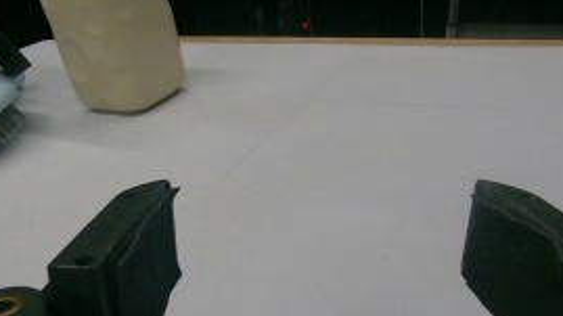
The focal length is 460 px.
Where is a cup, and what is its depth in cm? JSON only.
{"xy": [103, 3], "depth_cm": 33.3}
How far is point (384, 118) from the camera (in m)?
0.33
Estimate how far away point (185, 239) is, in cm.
23.3
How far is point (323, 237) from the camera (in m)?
0.22
